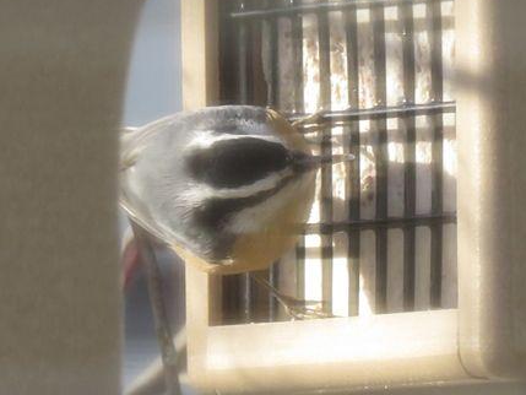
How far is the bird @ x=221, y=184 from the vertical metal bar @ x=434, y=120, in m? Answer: The distance is about 0.077 meters.
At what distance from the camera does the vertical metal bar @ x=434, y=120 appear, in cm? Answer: I'd estimate 69.8 centimeters.
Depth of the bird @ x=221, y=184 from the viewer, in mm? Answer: Somewhere near 669 millimeters.
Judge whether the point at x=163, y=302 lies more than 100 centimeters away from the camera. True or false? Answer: False.
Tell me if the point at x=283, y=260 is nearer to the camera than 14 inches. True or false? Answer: False.
